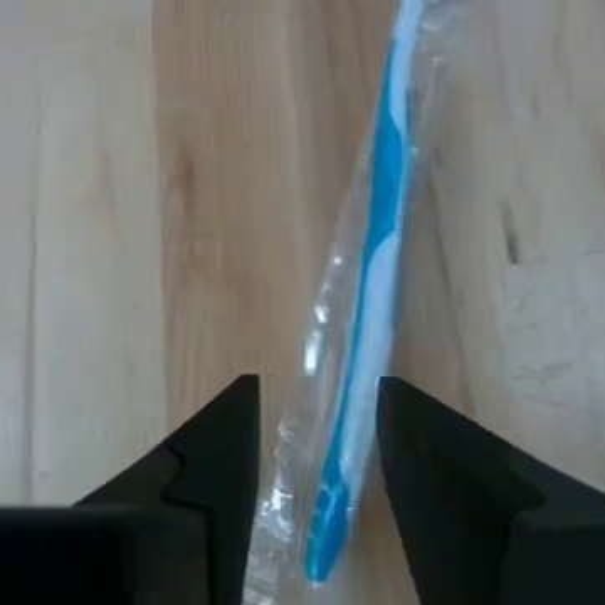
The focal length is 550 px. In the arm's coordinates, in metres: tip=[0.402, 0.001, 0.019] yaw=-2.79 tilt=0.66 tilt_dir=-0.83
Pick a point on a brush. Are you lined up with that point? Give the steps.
Brush: pixel (365, 335)
Spot straight below the gripper: (339, 403)
Offset right in the image ≈ 0.007 m
Offset up in the image ≈ 0.016 m
Image right, in the arm's axes = (cos(yaw), sin(yaw)) = (cos(-2.79), sin(-2.79)) = (-0.939, -0.344)
Image up, in the arm's axes = (-sin(yaw), cos(yaw)) = (0.344, -0.939)
Move = offset right · image right + offset up · image up = 0.007 · (-0.939, -0.344) + 0.016 · (0.344, -0.939) = (-0.001, -0.017) m
New position = tip + move = (0.402, 0.001) + (-0.001, -0.017) = (0.401, -0.016) m
Distance to move = √((-0.001)² + (-0.017)²) = 0.017 m
Lined up (within 0.02 m)? 0.017 < 0.02, so yes
